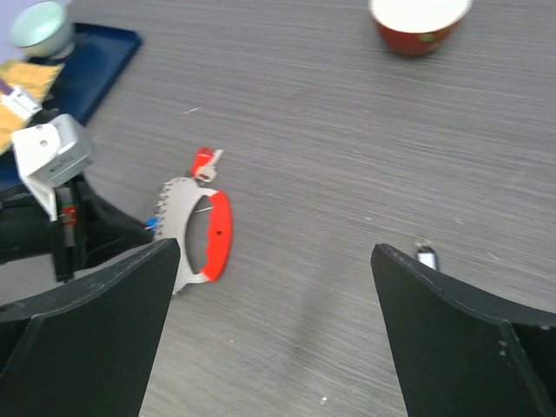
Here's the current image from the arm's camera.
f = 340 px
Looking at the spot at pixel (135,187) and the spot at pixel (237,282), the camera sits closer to the spot at pixel (237,282).
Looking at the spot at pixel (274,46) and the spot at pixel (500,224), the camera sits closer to the spot at pixel (500,224).
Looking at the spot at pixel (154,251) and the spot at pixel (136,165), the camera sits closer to the spot at pixel (154,251).
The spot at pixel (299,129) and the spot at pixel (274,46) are 16 centimetres apart.
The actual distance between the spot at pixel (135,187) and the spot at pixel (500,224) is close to 45 centimetres.
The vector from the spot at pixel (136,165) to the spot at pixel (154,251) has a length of 40 centimetres.
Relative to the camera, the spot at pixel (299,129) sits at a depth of 46 centimetres.
